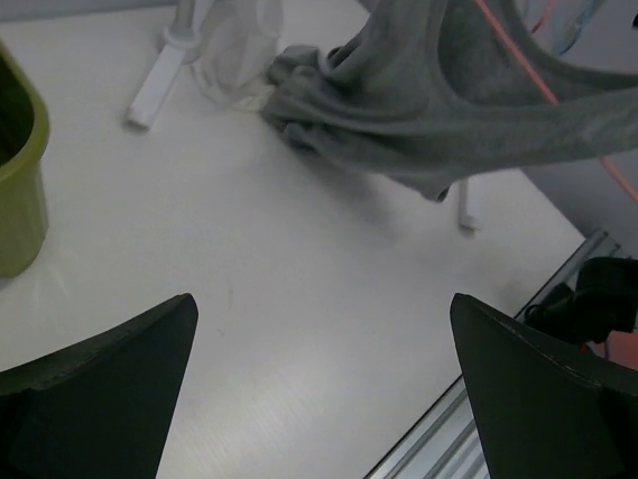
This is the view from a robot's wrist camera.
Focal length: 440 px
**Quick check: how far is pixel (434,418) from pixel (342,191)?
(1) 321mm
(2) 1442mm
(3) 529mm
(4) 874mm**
(1) 321mm

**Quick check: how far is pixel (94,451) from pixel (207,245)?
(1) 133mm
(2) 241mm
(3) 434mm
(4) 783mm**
(3) 434mm

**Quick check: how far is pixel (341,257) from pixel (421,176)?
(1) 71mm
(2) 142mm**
(2) 142mm

